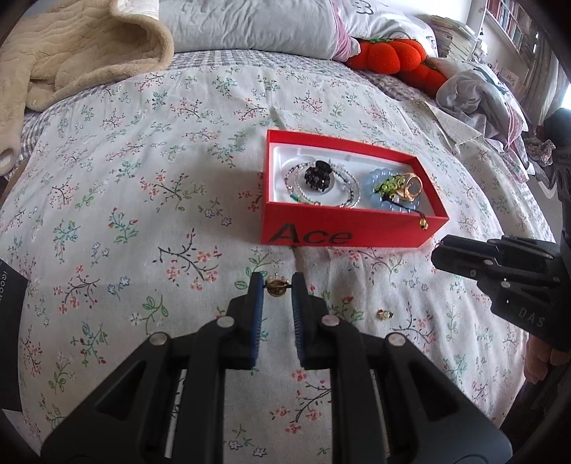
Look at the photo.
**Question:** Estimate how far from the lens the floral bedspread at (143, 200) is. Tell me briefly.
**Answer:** The camera is separated from the floral bedspread at (143, 200) by 196 mm.

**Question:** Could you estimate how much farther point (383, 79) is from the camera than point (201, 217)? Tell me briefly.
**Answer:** In this image, point (383, 79) is behind point (201, 217) by roughly 376 mm.

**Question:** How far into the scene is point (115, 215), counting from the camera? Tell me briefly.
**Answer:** Point (115, 215) is at a depth of 181 mm.

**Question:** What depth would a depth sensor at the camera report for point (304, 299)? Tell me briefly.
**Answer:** Point (304, 299) is at a depth of 93 mm.

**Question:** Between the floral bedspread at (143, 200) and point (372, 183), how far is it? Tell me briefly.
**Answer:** The real-world distance between point (372, 183) and the floral bedspread at (143, 200) is approximately 228 mm.

